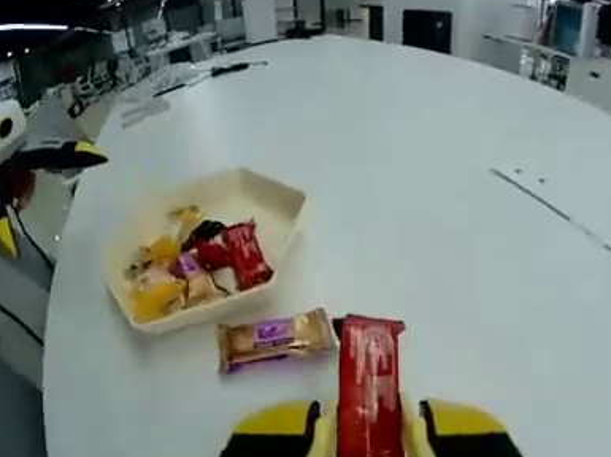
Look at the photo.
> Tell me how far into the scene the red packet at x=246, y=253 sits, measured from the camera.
29.2 cm.
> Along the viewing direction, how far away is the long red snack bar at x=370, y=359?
13.6 cm.
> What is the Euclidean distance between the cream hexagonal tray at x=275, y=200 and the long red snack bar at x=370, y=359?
24.2 cm.
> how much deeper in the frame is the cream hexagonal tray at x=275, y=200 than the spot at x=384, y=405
23.9 cm.
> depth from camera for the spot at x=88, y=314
29.0 cm.
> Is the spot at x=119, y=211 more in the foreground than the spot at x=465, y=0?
Yes.
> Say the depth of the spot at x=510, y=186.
35.2 cm.
